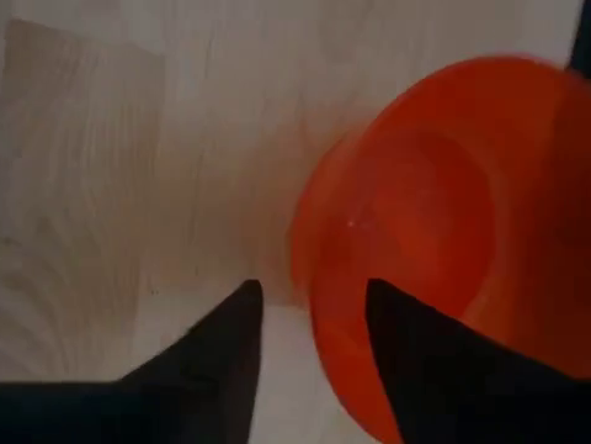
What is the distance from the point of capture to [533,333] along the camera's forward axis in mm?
132

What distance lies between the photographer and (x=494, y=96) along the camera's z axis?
12.4 centimetres

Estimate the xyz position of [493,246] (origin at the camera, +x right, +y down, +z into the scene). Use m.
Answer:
(0.070, 0.009, 0.144)

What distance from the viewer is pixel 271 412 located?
0.152m

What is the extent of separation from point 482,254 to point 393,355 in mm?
76

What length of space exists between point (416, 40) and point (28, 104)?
132 millimetres

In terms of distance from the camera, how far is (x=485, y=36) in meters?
0.160

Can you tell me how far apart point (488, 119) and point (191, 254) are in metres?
0.106

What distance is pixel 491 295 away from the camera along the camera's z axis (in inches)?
5.60

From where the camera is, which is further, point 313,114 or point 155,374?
point 313,114

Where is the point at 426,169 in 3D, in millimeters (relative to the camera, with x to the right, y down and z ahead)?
(44, -18, 137)

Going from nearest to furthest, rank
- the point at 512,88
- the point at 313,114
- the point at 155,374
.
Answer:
the point at 155,374
the point at 512,88
the point at 313,114

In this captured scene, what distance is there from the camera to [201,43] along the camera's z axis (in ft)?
0.409

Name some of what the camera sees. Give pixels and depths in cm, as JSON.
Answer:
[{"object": "bowl", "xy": [475, 211], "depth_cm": 14.2}]

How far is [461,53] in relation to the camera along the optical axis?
157 millimetres

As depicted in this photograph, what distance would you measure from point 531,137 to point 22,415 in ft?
0.468

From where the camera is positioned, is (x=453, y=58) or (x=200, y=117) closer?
(x=200, y=117)

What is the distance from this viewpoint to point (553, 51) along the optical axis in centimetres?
17.2
